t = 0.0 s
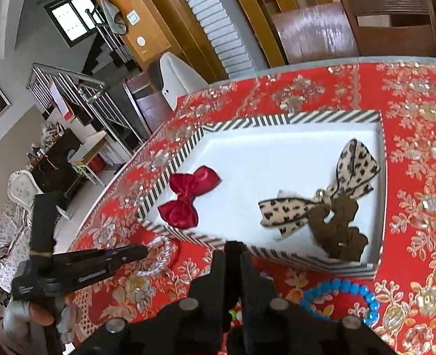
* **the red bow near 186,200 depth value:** 13.7in
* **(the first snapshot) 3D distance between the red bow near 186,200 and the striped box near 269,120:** 7.3in
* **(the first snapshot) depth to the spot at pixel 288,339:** 2.3in
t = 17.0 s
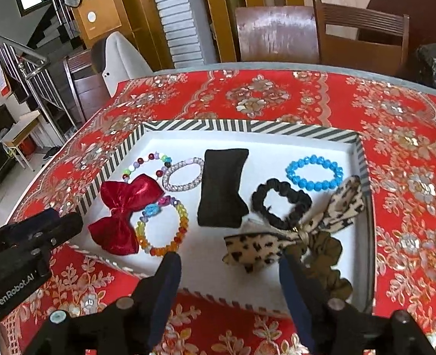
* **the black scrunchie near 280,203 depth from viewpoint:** 9.8in
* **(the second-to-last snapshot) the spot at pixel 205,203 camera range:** 13.6in
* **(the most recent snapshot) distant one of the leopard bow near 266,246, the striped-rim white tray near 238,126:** The striped-rim white tray
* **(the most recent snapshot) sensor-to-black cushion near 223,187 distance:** 9.6in
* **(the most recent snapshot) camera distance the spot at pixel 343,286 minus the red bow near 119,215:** -4.1in
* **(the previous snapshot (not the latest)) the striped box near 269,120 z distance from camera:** 14.8in
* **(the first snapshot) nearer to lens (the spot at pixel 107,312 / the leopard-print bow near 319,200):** The leopard-print bow near 319,200
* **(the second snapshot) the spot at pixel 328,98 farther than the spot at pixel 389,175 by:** 5.8in
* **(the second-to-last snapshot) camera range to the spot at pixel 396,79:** 13.9in
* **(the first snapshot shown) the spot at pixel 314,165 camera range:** 11.7in
